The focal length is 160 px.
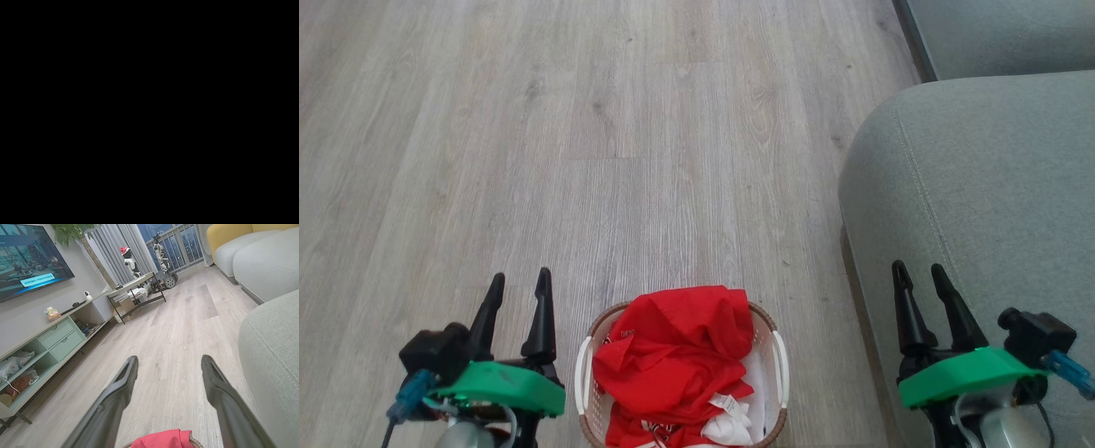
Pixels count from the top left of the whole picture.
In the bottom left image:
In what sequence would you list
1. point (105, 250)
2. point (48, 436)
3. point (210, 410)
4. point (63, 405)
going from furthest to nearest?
point (105, 250), point (63, 405), point (48, 436), point (210, 410)

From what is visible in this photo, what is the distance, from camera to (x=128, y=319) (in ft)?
8.216

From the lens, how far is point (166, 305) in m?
2.231

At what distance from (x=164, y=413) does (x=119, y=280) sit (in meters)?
3.487

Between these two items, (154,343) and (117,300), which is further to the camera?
(117,300)

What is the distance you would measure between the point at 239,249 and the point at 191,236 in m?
2.460

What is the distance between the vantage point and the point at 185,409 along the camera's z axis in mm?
684

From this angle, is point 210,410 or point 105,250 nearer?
point 210,410

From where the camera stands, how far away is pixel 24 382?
1439 millimetres

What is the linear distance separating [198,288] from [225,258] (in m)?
0.565

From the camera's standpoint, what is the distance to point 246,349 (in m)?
0.384

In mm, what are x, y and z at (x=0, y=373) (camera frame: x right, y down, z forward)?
(-1114, 281, 1304)

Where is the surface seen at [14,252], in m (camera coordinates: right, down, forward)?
(-1.500, -0.935, 1.903)

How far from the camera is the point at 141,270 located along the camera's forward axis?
3692 millimetres

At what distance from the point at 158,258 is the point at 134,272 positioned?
0.564 m

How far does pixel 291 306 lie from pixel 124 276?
12.140 ft

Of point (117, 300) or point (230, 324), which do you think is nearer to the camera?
point (230, 324)

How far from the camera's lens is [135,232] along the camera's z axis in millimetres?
3414

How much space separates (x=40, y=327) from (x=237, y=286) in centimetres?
221.7

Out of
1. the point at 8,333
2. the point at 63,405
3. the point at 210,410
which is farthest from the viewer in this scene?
the point at 8,333

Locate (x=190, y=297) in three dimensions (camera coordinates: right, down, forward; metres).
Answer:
(0.538, -0.500, 2.018)

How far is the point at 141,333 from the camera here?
1765mm

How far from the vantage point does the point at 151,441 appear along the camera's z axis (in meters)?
0.468
